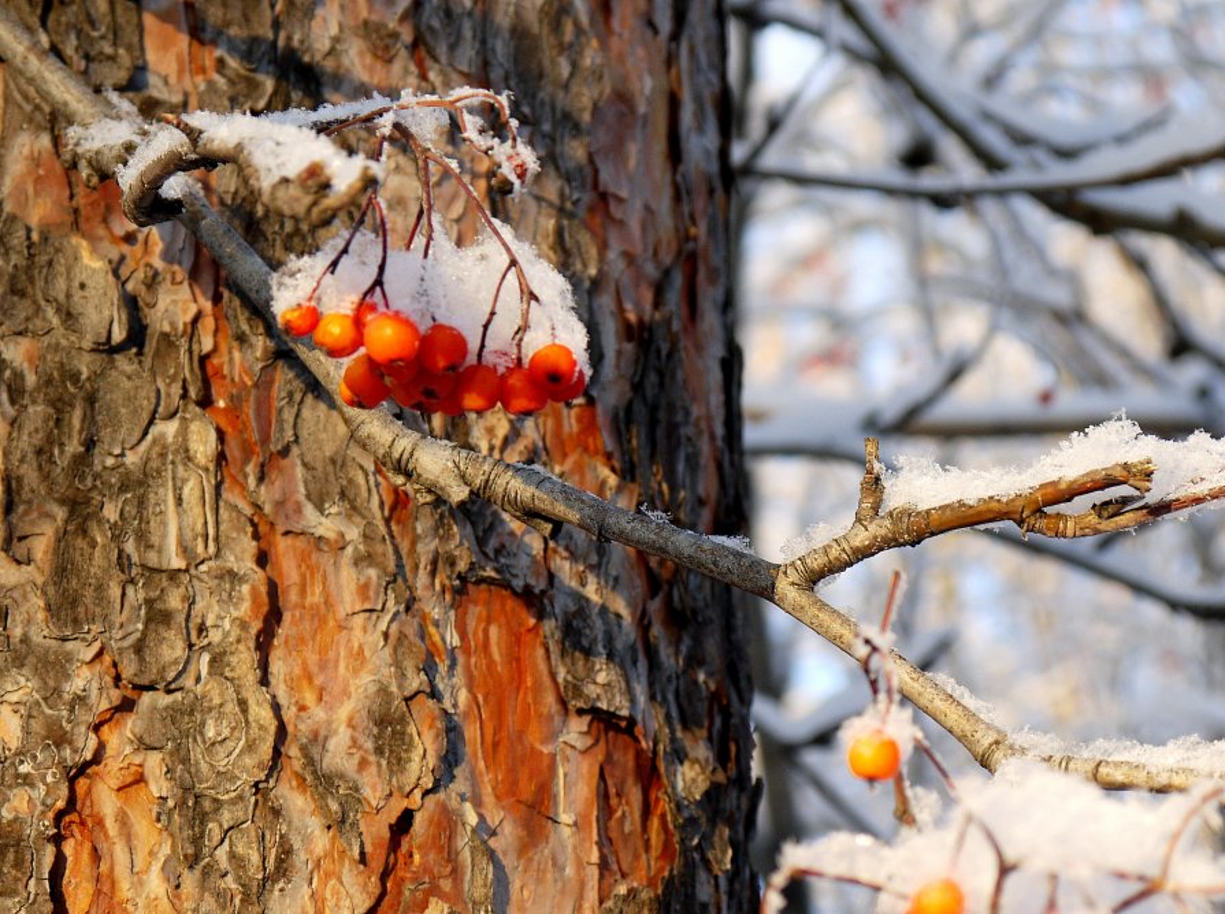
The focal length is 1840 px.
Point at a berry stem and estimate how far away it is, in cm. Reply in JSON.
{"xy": [492, 312], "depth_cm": 38.8}
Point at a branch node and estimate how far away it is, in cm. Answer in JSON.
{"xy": [871, 483], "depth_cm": 34.2}
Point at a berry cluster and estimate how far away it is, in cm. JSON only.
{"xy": [437, 281], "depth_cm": 39.0}
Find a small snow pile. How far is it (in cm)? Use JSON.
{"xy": [445, 292], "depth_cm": 39.1}
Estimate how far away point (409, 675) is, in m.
0.429
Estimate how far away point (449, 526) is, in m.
0.440
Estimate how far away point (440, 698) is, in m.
0.432
